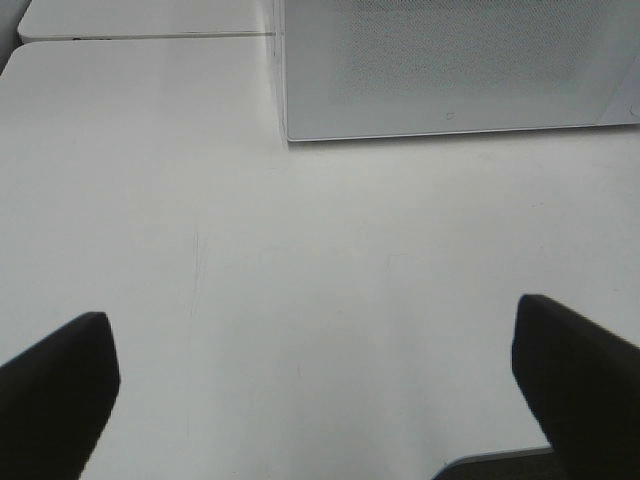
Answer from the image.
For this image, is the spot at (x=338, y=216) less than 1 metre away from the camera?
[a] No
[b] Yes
b
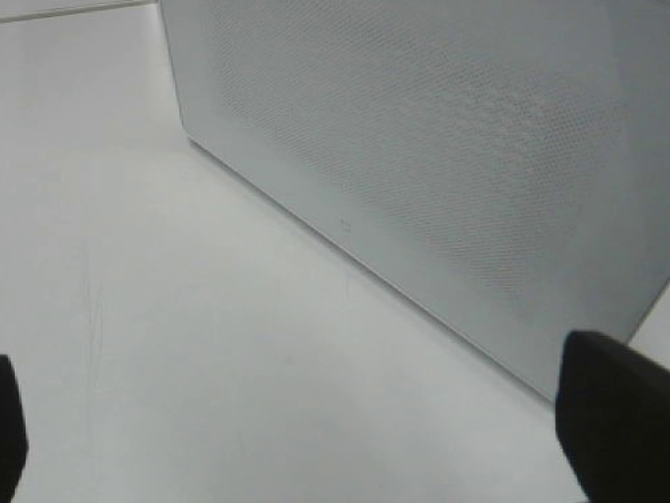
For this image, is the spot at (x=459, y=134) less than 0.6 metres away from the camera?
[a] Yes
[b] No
a
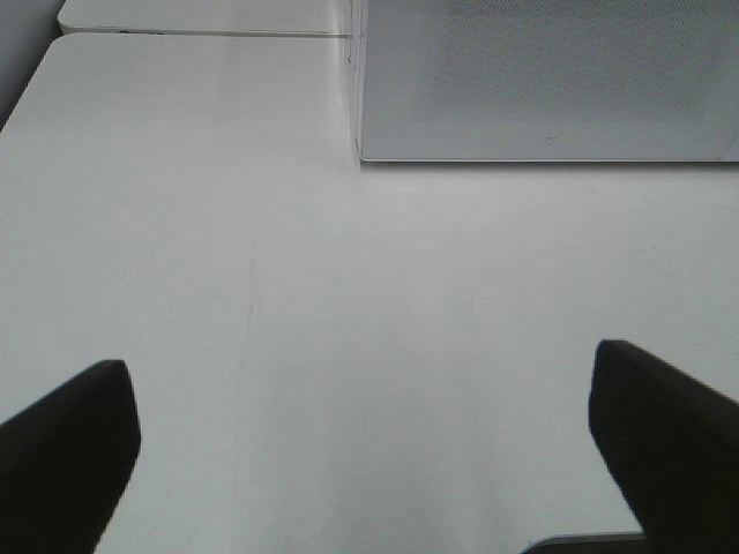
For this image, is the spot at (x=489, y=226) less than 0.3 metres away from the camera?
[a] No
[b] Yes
a
